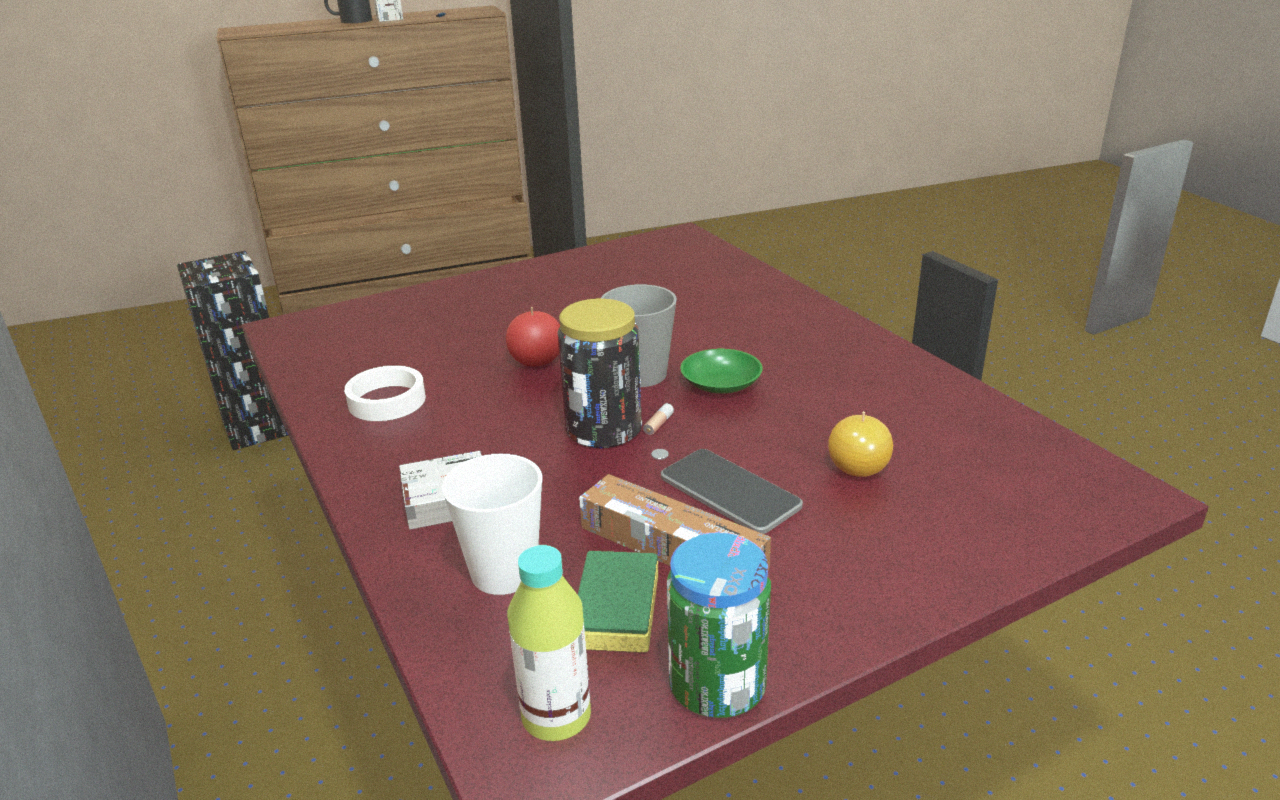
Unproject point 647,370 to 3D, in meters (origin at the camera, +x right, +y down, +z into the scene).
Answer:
(0.009, -0.036, 1.167)

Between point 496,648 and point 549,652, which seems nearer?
point 549,652

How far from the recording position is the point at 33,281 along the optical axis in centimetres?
296.0

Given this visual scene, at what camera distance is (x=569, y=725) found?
2.358 feet

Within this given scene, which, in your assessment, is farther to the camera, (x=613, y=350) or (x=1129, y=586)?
(x=1129, y=586)

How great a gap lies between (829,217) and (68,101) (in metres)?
2.493

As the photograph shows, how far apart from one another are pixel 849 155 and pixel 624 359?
2.945 meters

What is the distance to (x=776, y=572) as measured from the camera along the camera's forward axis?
87.8 cm

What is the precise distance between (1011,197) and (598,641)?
3.421m

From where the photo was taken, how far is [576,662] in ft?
2.283

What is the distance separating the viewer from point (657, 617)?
833 millimetres

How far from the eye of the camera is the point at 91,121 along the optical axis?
281.0 centimetres

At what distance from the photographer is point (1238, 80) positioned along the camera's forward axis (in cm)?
342.7

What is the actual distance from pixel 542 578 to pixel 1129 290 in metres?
2.528

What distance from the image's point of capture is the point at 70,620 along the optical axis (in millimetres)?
1071

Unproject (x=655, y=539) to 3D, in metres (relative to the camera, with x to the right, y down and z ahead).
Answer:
(0.014, 0.128, 0.886)

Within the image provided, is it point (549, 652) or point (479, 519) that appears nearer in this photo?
point (549, 652)
